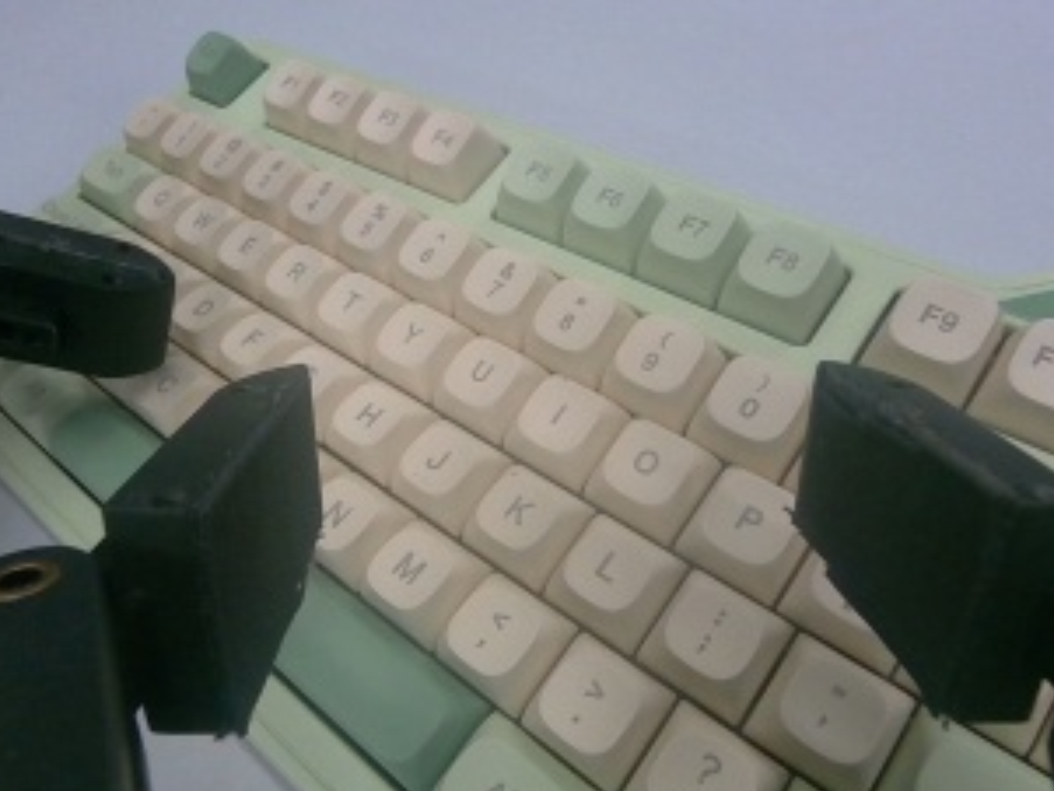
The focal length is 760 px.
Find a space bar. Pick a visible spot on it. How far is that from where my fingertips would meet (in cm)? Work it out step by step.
Where the fingertips would meet: at (566, 464), depth ~ 11.2 cm
Space bar: at (369, 680), depth ~ 12.4 cm
Ahead = object depth - fingertip depth = 12.4 - 11.2 = 1.2 cm
Right of the fingertips ~ -3.1 cm
Down from the fingertips ~ 3.6 cm
Distance = sqrt(ahead**2 + right**2 + down**2) = sqrt(1.2**2 + (-3.1)**2 + 3.6**2) = 4.9 cm
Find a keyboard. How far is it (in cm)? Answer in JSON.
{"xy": [583, 663], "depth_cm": 11.6}
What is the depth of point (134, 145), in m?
0.217
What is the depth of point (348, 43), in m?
0.283
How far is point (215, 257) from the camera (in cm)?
18.4
